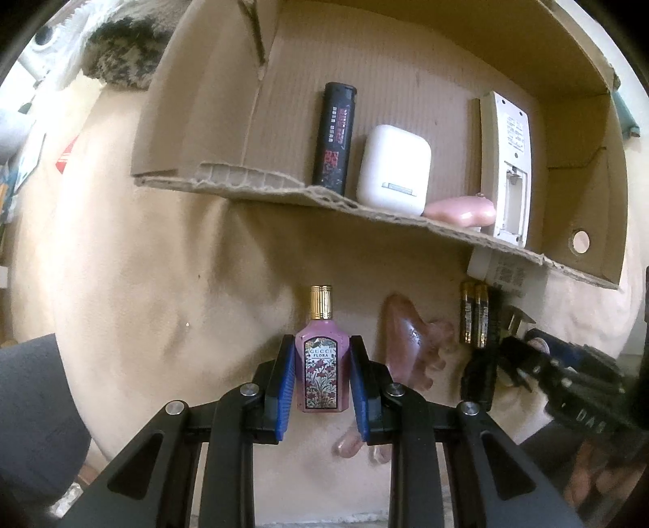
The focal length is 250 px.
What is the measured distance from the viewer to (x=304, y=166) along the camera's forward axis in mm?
133

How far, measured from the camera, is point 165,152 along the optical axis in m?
0.05

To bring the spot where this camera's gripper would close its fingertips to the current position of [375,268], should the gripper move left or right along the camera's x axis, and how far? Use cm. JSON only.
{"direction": "right", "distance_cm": 2.9}

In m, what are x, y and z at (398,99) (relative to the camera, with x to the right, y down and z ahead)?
(0.050, -0.117, 0.130)

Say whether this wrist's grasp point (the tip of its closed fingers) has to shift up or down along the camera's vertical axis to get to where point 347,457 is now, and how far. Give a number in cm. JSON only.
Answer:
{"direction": "down", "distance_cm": 7.6}

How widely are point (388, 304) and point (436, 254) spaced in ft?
0.15

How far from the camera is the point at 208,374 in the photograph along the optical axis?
117 mm

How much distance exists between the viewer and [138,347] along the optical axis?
0.367 feet

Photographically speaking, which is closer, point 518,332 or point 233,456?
point 233,456

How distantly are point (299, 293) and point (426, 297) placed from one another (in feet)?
0.24

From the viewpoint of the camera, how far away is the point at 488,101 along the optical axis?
0.405 ft

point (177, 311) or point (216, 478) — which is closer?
point (216, 478)

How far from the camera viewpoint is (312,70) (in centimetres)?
12.0

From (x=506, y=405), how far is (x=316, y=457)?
0.16m

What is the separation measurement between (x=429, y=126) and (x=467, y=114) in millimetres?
43

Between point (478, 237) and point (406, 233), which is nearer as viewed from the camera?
point (478, 237)

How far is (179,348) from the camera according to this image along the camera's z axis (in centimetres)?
11.6

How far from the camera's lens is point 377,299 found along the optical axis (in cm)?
13.5

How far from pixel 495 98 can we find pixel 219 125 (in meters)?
0.19

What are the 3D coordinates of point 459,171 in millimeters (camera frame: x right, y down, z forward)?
(96, -73, 145)

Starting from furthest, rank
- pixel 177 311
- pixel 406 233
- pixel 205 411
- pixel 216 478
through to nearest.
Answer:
pixel 406 233, pixel 177 311, pixel 205 411, pixel 216 478

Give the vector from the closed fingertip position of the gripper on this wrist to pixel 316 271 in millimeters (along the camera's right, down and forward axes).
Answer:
(-3, -37, 0)

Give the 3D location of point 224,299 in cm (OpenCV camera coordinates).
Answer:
(-5.0, 1.2, 12.2)

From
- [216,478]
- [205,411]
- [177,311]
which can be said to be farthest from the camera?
[177,311]

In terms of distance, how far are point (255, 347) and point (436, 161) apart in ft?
0.52

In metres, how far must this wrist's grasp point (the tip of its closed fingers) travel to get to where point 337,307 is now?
0.02

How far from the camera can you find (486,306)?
5.50 inches
